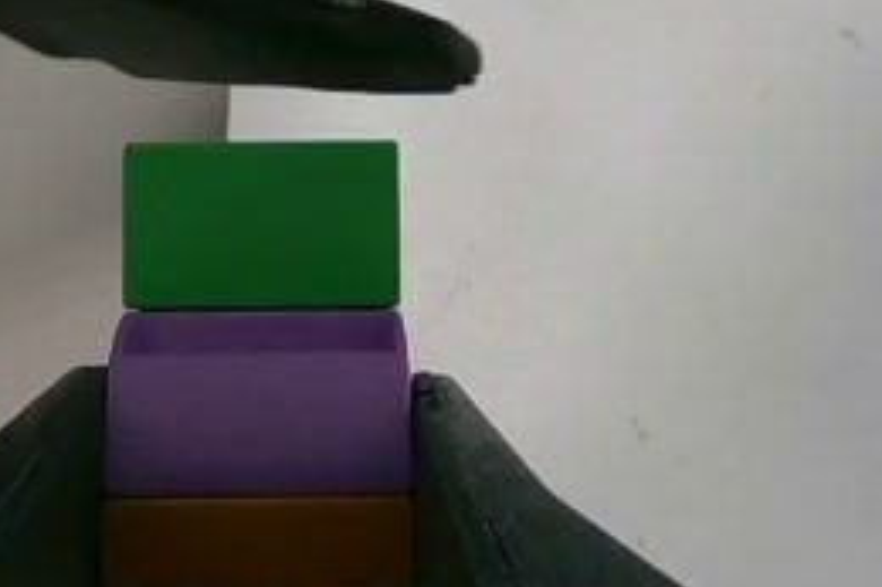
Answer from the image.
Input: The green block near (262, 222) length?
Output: ~31 mm.
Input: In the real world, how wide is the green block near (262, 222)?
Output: ~19 mm.
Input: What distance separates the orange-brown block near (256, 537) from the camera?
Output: ~133 mm.
